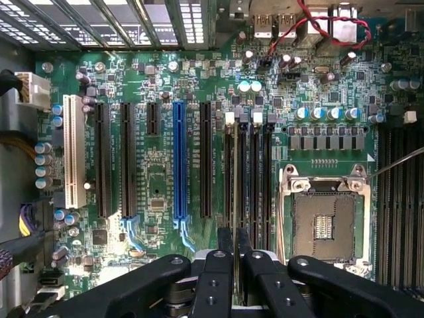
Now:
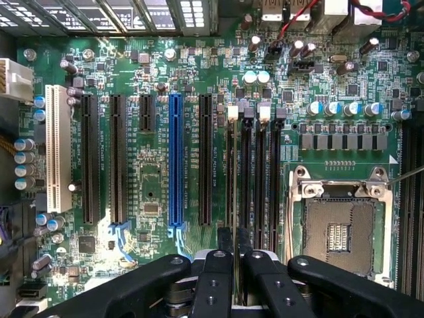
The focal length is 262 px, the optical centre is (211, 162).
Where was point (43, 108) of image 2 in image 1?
[60, 115]
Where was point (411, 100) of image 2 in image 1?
[385, 105]
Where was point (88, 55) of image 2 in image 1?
[100, 68]
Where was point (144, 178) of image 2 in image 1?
[151, 177]
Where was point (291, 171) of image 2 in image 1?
[281, 169]
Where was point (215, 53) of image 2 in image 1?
[213, 65]
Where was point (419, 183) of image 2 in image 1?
[393, 177]
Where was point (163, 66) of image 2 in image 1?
[167, 77]
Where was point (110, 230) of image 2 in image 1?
[122, 223]
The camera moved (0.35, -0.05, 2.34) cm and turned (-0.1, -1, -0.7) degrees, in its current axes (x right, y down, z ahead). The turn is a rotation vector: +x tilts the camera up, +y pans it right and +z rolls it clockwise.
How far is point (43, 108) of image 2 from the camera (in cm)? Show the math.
In image 1: (60, 115)
Lens distortion: small
Without the rotation = (60, 115) rotated by (0.1, 1, 0.7) degrees = (67, 113)
Disparity in x = 67 - 43 = 24 px
Pixels from centre = 67 - 211 = -144 px
Depth = (focal length × move right - pixels from centre × move ahead) / disparity = (262 × 0.35 - (-144) × 2.34) / 24 = (91.7 - (-336.96)) / 24 = 428.66 / 24 = 17.9 cm
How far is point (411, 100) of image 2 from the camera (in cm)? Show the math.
In image 1: (385, 105)
Lens distortion: small
Without the rotation = (385, 105) rotated by (0.1, 1, 0.7) degrees = (392, 106)
Disparity in x = 392 - 411 = -19 px
Pixels from centre = 392 - 211 = 181 px
Depth = (focal length × move right - pixels from centre × move ahead) / disparity = (262 × 0.35 - 181 × 2.34) / (-19) = (91.7 - 423.54) / (-19) = -331.84 / (-19) = 17.5 cm
